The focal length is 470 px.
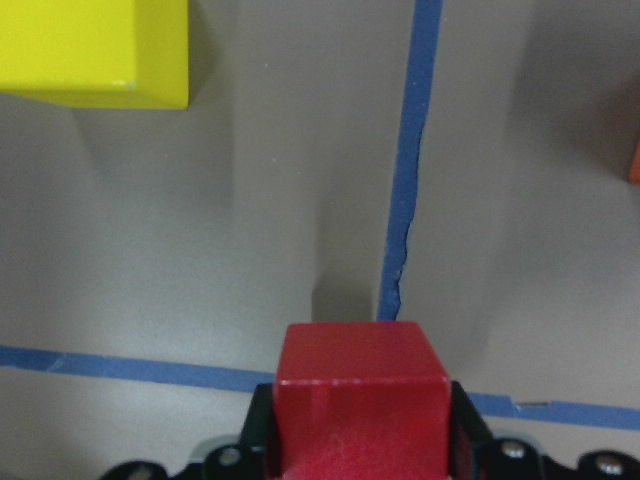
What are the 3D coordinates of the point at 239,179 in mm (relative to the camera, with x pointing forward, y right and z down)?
(182, -32, -24)

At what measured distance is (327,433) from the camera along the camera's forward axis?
0.431ft

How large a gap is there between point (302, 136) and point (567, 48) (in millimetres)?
102

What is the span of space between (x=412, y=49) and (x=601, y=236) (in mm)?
102

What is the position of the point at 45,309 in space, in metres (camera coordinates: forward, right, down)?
(0.195, -0.116, 0.029)

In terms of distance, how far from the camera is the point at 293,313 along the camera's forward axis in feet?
0.63

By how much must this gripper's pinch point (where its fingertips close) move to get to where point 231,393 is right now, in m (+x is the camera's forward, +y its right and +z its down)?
(0.037, -0.050, 0.008)

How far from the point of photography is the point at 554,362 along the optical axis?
18.9 cm

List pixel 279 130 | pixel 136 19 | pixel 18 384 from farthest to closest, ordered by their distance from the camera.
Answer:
pixel 18 384 → pixel 279 130 → pixel 136 19

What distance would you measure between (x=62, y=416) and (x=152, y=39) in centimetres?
16.4

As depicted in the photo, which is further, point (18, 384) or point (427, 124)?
point (18, 384)

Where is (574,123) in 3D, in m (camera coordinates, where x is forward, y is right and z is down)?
(0.174, 0.094, -0.044)

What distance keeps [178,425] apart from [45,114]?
0.14 meters

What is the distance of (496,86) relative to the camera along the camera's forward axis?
0.567 ft

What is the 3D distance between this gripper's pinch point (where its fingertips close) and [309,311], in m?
0.04

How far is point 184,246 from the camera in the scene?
18.8 centimetres

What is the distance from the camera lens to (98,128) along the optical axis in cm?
18.1

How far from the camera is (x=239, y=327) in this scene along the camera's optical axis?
19.3 centimetres

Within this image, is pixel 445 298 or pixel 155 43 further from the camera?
pixel 445 298

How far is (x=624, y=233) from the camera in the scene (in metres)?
0.18

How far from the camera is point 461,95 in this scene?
174mm

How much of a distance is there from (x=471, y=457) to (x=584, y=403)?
0.10 metres

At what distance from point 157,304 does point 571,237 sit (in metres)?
0.17

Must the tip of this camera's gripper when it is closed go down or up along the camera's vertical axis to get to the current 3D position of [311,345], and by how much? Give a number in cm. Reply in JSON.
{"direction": "up", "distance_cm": 2.2}

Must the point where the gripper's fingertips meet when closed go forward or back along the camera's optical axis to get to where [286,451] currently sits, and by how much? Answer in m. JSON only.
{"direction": "back", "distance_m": 0.028}

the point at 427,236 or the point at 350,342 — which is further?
the point at 427,236

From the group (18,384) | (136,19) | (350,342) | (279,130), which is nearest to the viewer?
(136,19)
